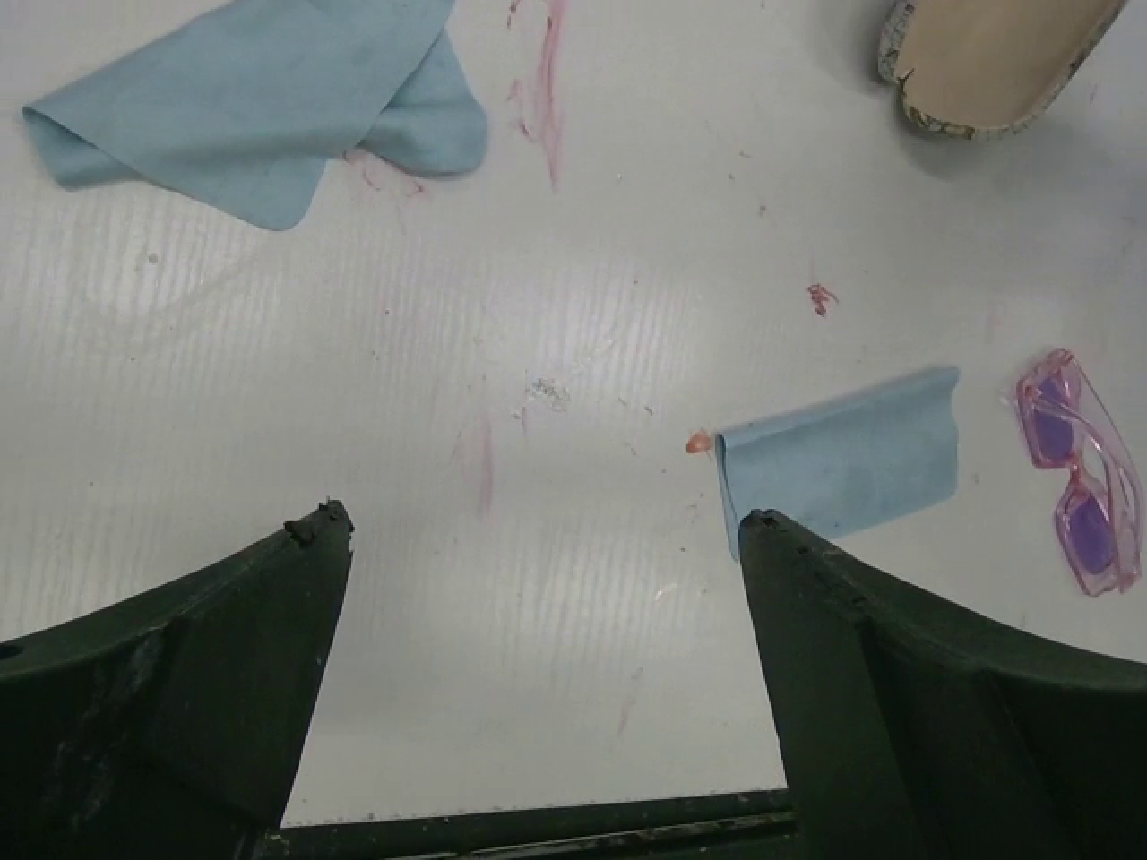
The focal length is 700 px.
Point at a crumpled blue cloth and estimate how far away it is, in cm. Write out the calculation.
Location: (271, 90)
Edges: (54, 179), (454, 55)
Apparent size = √((454 - 54)² + (179 - 55)²) = 419 px
True size ≈ 13.7 cm
Distance from the camera = focal length · true size / apparent size = 700 · 13.7 / 419 = 22.9 cm
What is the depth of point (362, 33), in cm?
24.1
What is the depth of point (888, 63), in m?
0.314
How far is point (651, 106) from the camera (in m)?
0.288
